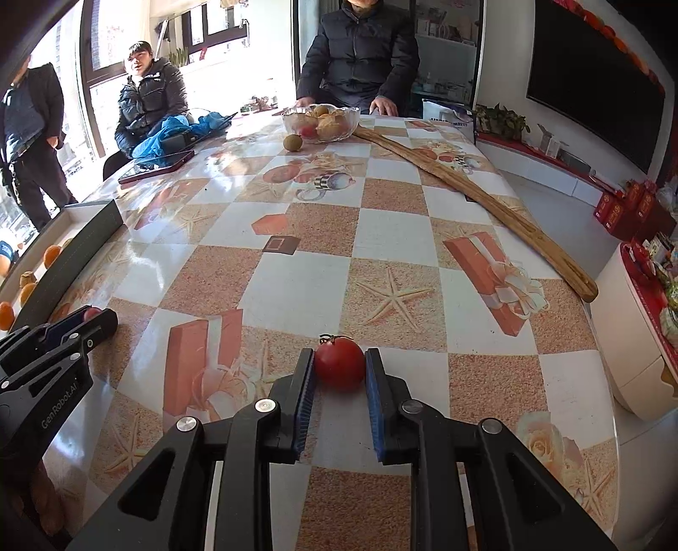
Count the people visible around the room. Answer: Three people
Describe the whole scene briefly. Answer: A black gripper holds a small red tomato over a table with a checked, starfish-patterned covering. A glass bowl of fruit, a long wooden stick and a tray of orange fruit are also on the table. People in dark clothes are in the bright room beyond it.
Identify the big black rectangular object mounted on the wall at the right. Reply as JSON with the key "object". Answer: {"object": "television"}
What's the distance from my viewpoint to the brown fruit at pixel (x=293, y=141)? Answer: 31.4 cm
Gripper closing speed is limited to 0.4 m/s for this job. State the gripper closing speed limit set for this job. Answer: 0.4 m/s
